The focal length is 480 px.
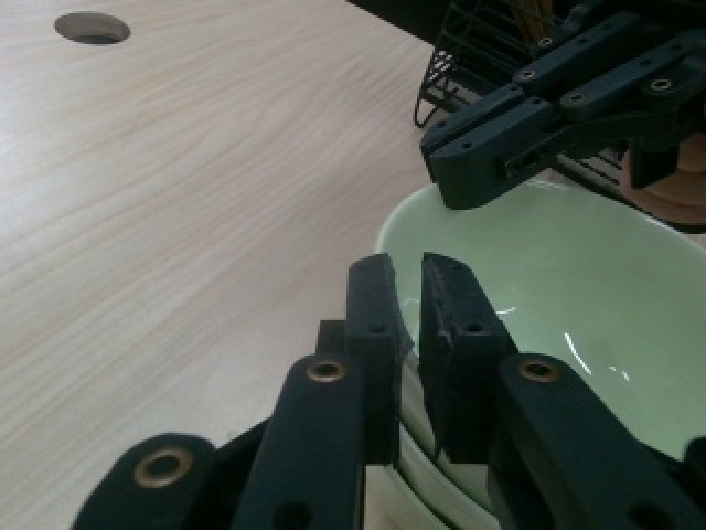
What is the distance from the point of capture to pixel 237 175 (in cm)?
28.9

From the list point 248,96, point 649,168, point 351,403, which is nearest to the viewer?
point 351,403

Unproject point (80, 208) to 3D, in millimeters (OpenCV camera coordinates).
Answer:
(-139, -29, 244)

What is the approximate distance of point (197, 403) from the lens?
0.641 ft

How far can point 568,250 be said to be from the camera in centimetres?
19.3

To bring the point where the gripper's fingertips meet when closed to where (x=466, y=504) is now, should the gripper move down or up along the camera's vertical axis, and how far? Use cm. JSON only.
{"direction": "down", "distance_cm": 4.2}

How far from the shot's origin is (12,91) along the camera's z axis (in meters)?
0.289

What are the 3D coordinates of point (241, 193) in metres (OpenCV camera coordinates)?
(-0.065, -0.042, 0.279)

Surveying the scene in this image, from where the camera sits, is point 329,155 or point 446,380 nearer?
point 446,380

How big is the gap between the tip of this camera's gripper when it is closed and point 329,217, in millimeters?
176

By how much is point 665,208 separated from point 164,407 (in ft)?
0.735

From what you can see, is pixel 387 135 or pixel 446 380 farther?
pixel 387 135

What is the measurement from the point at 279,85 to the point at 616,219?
26.7 cm

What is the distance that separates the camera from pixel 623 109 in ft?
0.469

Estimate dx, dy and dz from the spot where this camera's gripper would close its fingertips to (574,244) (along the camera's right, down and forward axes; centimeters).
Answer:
(7.9, -1.6, 7.9)

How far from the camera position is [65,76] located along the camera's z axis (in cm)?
31.1

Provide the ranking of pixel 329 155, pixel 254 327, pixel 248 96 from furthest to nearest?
pixel 248 96 > pixel 329 155 > pixel 254 327

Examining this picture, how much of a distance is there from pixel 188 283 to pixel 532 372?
19.2 centimetres

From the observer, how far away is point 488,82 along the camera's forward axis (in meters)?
0.386

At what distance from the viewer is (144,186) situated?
0.264 m

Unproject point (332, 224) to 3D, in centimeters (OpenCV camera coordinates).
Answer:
(-1.2, -2.4, 28.1)

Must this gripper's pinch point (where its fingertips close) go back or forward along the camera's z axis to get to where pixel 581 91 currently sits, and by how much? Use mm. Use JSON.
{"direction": "forward", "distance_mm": 35}

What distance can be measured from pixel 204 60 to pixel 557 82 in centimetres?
28.2

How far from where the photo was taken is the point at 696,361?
0.590 ft

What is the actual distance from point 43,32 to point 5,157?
0.137 m

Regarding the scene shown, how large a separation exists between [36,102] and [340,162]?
7.36 inches

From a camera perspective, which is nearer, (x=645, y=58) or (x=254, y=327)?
(x=645, y=58)
